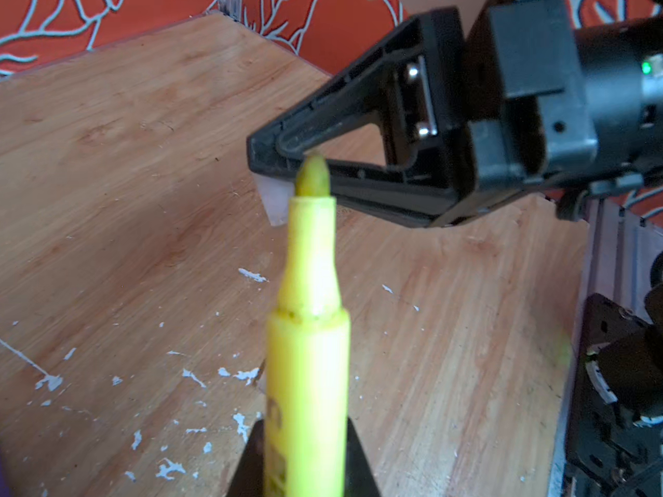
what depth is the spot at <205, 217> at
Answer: 36.2 cm
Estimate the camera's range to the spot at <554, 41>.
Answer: 10.2 cm
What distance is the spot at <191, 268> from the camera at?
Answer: 32.4 cm
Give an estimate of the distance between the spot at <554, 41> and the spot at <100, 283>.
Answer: 33.8 cm
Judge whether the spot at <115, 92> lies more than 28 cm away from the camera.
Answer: yes
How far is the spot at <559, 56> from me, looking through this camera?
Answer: 10.1 cm
